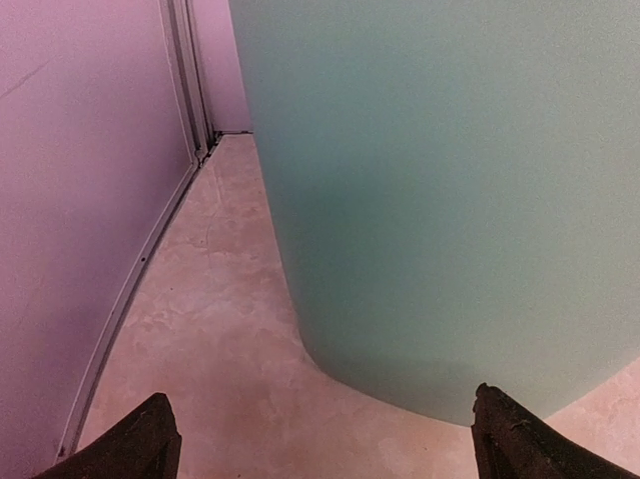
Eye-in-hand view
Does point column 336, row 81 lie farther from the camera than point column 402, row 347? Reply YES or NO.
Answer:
NO
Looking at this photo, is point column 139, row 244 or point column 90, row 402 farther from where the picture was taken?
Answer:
point column 139, row 244
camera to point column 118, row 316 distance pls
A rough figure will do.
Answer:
approx. 26 cm
